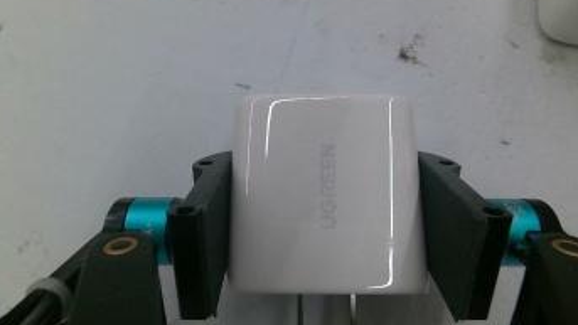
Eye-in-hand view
Give me the width of the glossy white plastic charger block at (327, 223), please.
3.9 centimeters
Depth of the glossy white plastic charger block at (327, 223) from the viewer?
7.3 centimeters
